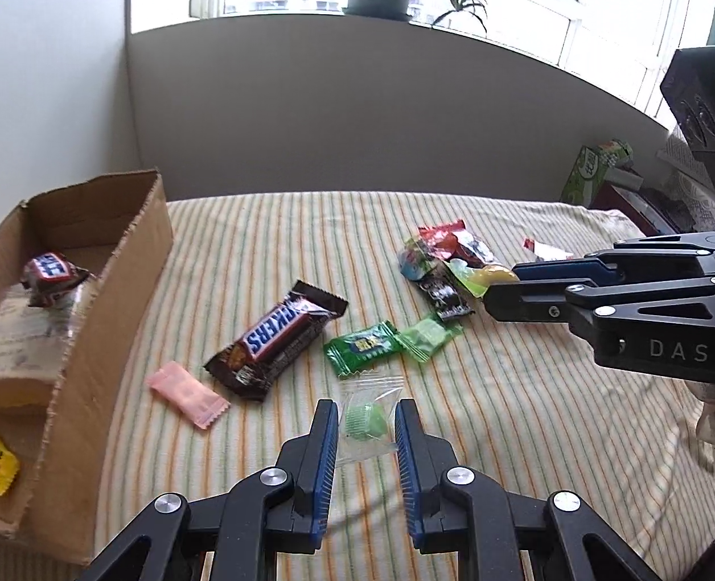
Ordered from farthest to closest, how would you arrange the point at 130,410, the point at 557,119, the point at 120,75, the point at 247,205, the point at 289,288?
the point at 557,119
the point at 120,75
the point at 247,205
the point at 289,288
the point at 130,410

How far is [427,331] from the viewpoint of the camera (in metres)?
0.22

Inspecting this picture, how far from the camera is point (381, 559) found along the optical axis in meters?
0.12

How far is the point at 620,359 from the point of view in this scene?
8.0 cm

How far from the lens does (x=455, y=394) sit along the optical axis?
0.19 m

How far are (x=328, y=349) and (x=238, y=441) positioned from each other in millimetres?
75

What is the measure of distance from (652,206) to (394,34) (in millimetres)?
832

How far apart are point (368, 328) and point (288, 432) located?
3.26 inches

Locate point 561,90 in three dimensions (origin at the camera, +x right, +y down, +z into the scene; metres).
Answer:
(0.494, -0.509, 0.654)

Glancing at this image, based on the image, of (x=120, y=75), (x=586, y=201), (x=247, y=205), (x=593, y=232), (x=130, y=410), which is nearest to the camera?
(x=130, y=410)

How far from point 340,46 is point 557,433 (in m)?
0.69

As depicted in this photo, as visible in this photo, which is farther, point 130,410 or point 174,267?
point 174,267

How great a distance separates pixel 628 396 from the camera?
7.59 inches

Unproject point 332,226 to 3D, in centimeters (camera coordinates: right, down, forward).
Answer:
(-2.2, -5.5, 29.4)

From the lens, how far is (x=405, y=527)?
132 mm

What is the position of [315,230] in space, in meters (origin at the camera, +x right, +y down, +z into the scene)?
(-0.035, -0.050, 0.288)

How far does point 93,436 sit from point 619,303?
229 mm

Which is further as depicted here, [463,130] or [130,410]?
[463,130]

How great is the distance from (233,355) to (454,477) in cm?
14.2

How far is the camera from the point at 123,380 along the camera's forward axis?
0.552 ft

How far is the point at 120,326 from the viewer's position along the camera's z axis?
0.543 ft

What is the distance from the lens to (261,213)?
298mm

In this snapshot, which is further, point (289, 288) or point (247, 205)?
point (247, 205)
